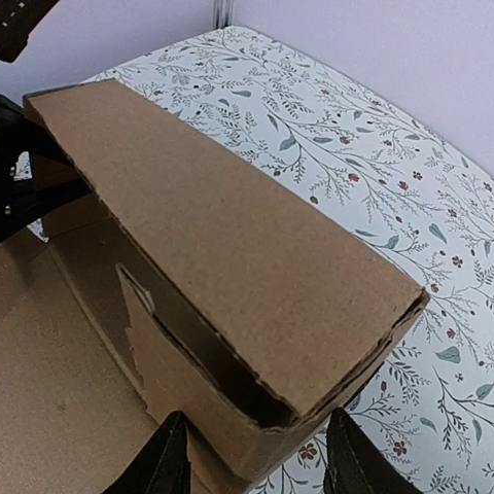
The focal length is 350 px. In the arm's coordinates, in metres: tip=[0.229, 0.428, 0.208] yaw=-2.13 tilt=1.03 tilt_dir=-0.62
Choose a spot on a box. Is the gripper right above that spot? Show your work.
Box: pixel (189, 288)
Spot straight below the gripper: (255, 425)
Error right in the picture ≈ -0.017 m
Error up in the picture ≈ 0.021 m
Picture right, in the arm's axes = (cos(yaw), sin(yaw)) = (cos(-2.13), sin(-2.13)) = (-0.531, -0.848)
Picture up, in the arm's axes = (-sin(yaw), cos(yaw)) = (0.848, -0.531)
Move = error right × picture right + error up × picture up = -0.017 × (-0.531, -0.848) + 0.021 × (0.848, -0.531) = (0.027, 0.003) m
New position = tip + move = (0.229, 0.428) + (0.027, 0.003) = (0.256, 0.431) m
Length of the move = √(0.027² + 0.003²) = 0.027 m
Lined up (within 0.02 m)? 0.027 ≥ 0.02, so no
